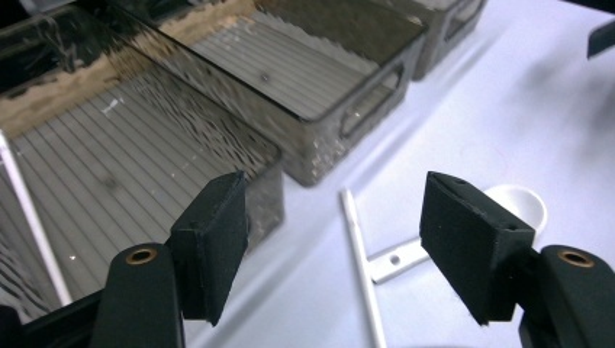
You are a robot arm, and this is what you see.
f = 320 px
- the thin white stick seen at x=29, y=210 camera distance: 9.4 inches
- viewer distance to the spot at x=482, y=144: 11.2 inches
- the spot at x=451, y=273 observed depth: 3.3 inches
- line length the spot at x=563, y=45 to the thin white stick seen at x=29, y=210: 22.2 inches
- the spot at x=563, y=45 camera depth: 14.6 inches
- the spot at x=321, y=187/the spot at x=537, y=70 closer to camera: The spot at x=321, y=187
